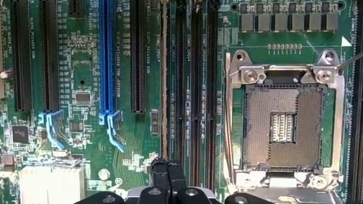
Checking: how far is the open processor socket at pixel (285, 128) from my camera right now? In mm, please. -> The camera is 187 millimetres from the open processor socket at pixel (285, 128).
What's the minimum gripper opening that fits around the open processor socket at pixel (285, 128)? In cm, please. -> My estimate is 7.5 centimetres.
